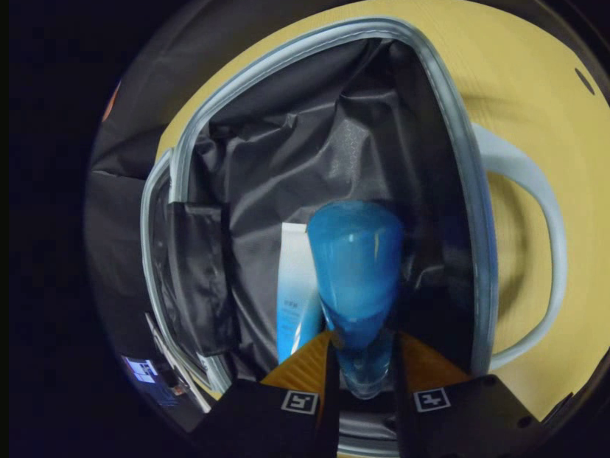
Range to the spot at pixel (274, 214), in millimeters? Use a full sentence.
The camera is separated from the spot at pixel (274, 214) by 216 millimeters.

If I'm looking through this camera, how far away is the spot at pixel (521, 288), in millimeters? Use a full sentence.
From the viewpoint of this photo, the spot at pixel (521, 288) is 110 millimeters away.

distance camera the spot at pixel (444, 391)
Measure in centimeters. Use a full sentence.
Looking through the camera, the spot at pixel (444, 391) is about 5.9 centimeters away.

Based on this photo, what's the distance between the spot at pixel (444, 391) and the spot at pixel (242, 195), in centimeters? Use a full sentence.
The spot at pixel (242, 195) lies at a distance from the spot at pixel (444, 391) of about 24.1 centimeters.

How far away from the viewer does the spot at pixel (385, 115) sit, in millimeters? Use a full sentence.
The spot at pixel (385, 115) appears at a camera distance of 154 millimeters.

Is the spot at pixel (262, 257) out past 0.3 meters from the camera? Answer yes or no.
no

